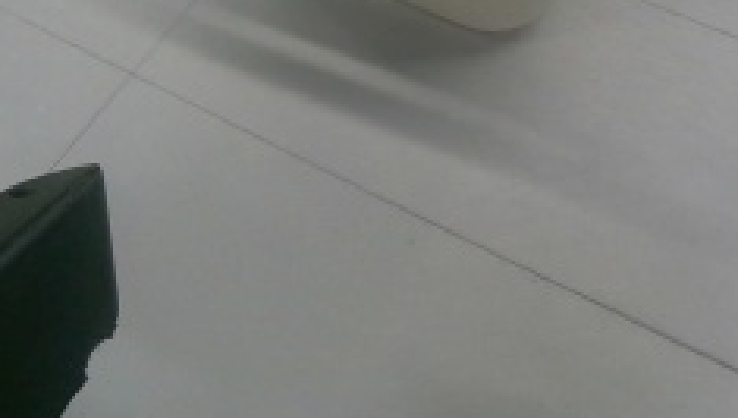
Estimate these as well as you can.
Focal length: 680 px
viewer distance to the point at [67, 42]: 0.192m
estimated 3D distance, the point at [676, 218] to the point at [67, 42]: 0.172m
est. distance the point at [17, 356] to the point at [255, 17]: 0.142m
the point at [441, 17] z distance from camera: 0.194m
the point at [441, 17] ↔ the point at [642, 224] distance: 0.080m
